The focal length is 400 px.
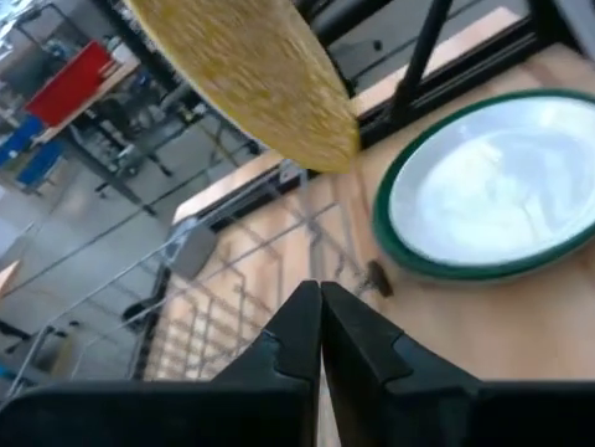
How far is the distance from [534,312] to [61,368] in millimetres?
2936

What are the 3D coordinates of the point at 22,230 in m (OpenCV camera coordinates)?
(-3.612, 0.089, 5.115)

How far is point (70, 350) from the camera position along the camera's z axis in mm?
2651

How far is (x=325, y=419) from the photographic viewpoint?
0.40 metres

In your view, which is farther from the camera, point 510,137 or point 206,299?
point 206,299

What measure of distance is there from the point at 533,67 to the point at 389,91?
0.23 meters

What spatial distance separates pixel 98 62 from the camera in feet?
8.10

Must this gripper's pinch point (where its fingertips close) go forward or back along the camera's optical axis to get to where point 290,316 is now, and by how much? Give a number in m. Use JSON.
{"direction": "back", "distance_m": 0.029}

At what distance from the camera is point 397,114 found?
614 millimetres

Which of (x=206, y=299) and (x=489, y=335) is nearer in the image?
(x=489, y=335)

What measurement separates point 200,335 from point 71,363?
8.115 feet

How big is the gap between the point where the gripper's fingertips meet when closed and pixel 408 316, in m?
0.34

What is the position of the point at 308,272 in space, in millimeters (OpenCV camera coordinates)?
(14, 66, 544)

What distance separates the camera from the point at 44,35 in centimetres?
385.3

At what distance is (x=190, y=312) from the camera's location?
0.64 metres

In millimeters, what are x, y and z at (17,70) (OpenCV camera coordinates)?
(-2616, -1432, 3643)

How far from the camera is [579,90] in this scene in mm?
477

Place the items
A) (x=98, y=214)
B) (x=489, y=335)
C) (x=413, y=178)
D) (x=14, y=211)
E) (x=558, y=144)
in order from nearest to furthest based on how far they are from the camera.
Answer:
(x=489, y=335)
(x=558, y=144)
(x=413, y=178)
(x=98, y=214)
(x=14, y=211)

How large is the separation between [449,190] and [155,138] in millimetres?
3396

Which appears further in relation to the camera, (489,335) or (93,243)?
(93,243)

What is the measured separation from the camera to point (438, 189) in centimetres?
48.7

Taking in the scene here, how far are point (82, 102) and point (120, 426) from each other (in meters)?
2.95

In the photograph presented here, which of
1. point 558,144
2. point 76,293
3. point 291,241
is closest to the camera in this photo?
point 558,144

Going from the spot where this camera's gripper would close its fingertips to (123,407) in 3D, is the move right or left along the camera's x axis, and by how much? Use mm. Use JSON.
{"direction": "left", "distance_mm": 21}

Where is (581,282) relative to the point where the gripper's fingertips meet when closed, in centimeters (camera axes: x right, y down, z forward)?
(23.4, 3.0, 23.4)

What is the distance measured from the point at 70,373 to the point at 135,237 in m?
1.11

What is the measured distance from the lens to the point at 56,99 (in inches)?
99.05
